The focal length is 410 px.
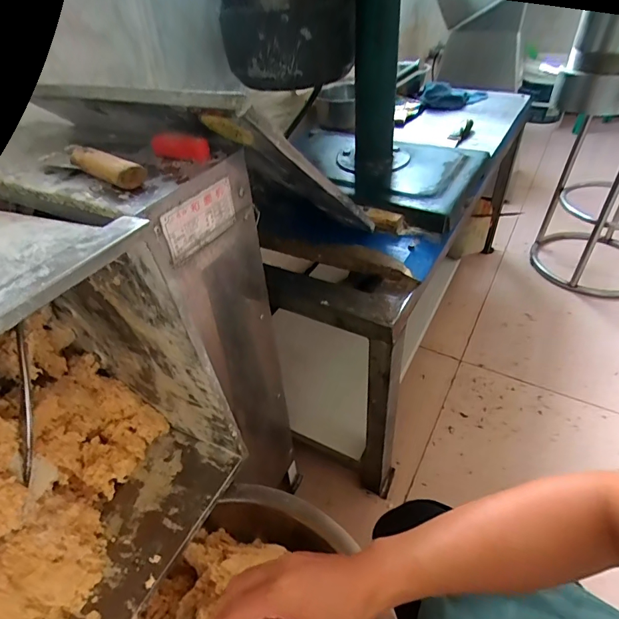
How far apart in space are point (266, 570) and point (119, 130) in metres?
0.521

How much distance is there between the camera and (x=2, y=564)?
388 mm

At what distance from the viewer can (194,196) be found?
0.401m

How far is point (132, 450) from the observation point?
51.1cm

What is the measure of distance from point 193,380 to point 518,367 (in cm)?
95.6

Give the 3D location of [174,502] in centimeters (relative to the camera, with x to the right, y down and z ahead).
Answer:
(-15.4, 22.1, 47.1)

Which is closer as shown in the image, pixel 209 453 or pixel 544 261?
pixel 209 453

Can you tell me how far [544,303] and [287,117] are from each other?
0.947m

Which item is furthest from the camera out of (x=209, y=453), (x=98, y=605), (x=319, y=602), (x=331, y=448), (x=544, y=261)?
(x=544, y=261)

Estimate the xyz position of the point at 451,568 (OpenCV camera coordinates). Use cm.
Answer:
(12.4, 22.6, 36.0)

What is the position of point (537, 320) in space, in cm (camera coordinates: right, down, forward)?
(67.8, 3.3, 122.7)

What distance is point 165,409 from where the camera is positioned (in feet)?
1.749

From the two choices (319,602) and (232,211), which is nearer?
(319,602)

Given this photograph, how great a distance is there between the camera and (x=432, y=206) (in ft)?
2.245

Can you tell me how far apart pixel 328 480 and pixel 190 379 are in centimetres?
57.5

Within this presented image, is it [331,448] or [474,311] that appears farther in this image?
[474,311]

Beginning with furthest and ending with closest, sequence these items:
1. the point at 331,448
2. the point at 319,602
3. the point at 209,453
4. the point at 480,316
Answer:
the point at 480,316 > the point at 331,448 > the point at 209,453 > the point at 319,602

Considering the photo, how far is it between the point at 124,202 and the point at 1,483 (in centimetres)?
26.5

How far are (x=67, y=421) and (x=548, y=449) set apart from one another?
37.37 inches

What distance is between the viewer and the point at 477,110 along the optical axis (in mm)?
1116

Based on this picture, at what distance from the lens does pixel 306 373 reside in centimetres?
89.6

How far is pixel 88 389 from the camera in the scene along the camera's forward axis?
51.3cm

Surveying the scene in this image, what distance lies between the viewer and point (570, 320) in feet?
3.989
